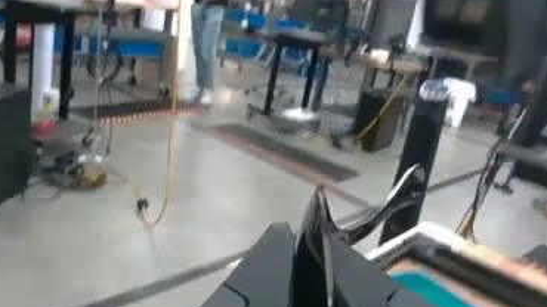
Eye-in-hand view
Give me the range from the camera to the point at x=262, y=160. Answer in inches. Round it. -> 146 inches
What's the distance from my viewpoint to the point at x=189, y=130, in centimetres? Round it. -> 407 centimetres
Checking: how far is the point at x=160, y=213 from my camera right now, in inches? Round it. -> 102 inches
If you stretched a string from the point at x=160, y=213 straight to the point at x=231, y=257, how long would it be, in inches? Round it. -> 21 inches
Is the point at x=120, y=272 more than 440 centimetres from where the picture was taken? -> no
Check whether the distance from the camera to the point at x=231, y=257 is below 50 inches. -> no
